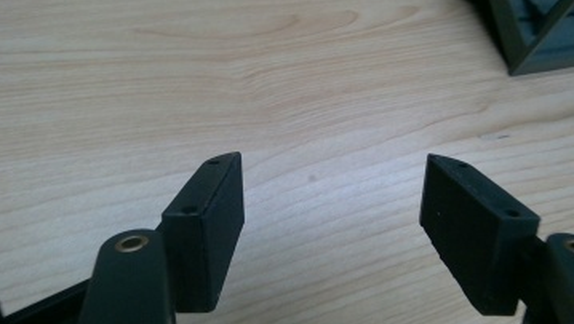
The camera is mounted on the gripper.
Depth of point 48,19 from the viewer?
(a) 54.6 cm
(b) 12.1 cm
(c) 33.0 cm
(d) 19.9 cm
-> d
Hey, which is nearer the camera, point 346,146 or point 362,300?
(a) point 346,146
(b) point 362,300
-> b
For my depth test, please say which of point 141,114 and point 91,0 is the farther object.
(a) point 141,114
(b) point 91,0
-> b
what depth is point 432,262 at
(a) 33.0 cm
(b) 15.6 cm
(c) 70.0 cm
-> b
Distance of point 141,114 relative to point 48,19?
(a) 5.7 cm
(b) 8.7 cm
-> b
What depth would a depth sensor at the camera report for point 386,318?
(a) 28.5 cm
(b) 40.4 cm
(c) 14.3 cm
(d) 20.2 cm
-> c
